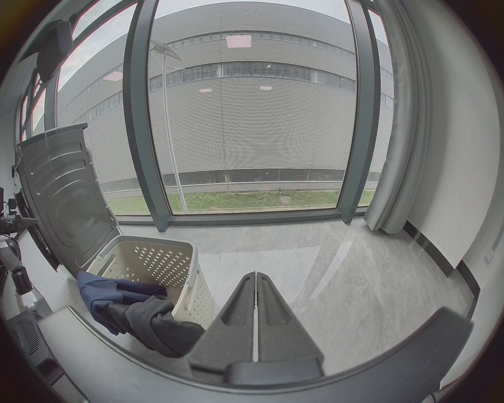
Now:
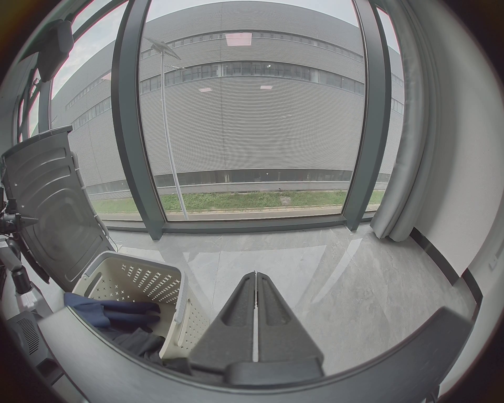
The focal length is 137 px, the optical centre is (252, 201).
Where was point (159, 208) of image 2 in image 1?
[166, 203]
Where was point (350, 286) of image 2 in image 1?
[343, 272]
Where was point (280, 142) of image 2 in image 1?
[278, 141]
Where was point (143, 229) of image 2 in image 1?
[150, 222]
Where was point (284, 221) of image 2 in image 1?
[282, 214]
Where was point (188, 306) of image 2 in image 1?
[197, 276]
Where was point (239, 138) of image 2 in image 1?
[240, 137]
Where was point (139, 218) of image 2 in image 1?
[146, 212]
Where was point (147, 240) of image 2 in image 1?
[153, 232]
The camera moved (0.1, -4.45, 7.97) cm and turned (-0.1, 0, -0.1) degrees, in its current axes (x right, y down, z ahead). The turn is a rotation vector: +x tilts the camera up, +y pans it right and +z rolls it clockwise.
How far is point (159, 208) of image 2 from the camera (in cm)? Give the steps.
Same point in image 1: (166, 203)
Lens distortion: too large to triangulate
Depth: about 88.6 cm
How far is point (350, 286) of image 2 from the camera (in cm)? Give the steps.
Same point in image 1: (343, 272)
Lens distortion: too large to triangulate
Depth: about 54.2 cm
